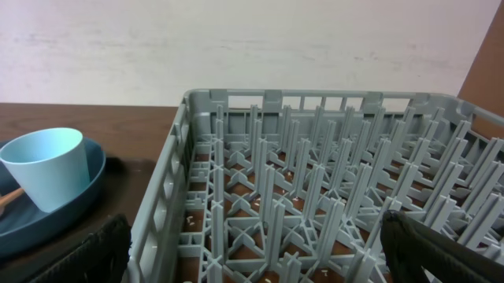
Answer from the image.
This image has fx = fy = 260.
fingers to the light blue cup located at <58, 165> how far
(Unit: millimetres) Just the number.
267

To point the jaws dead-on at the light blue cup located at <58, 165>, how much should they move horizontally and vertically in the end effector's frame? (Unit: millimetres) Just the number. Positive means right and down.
-204, 64

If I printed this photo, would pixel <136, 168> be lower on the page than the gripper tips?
no

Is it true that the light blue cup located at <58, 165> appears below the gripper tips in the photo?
no

